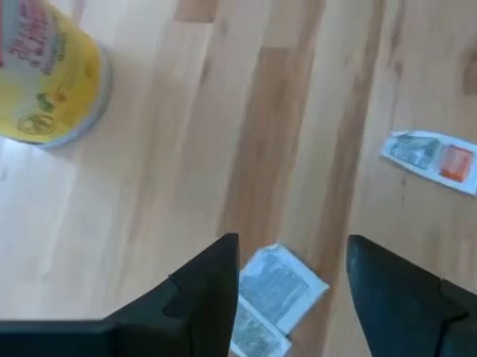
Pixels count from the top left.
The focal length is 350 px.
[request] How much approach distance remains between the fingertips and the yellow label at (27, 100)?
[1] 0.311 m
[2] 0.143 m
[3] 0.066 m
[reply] [2] 0.143 m
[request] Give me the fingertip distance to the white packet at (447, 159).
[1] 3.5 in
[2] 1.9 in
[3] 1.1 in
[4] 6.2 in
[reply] [4] 6.2 in
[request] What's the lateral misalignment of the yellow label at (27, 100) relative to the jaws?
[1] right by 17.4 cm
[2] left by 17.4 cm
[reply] [2] left by 17.4 cm
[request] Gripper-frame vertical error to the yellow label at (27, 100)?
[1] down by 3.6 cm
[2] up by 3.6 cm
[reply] [2] up by 3.6 cm
